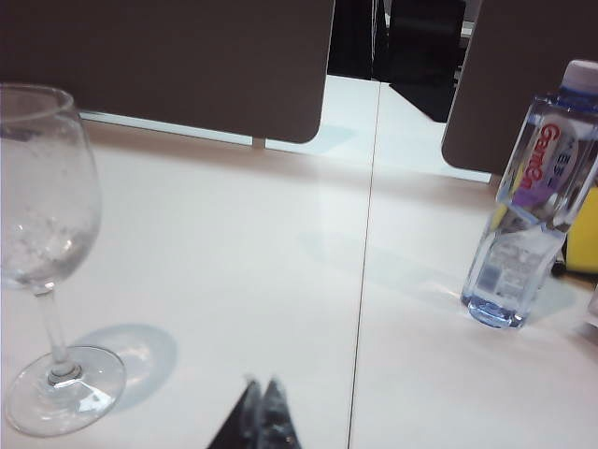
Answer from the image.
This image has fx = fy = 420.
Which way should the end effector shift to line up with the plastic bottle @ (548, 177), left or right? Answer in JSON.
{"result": "right"}
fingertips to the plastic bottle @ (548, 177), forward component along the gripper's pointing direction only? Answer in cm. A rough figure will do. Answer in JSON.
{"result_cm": 23}
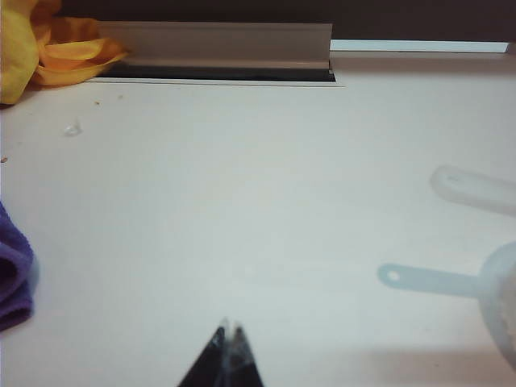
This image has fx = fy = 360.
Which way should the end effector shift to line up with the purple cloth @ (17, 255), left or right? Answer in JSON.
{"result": "left"}
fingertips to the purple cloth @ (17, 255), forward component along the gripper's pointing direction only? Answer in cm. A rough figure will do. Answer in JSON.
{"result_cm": 12}
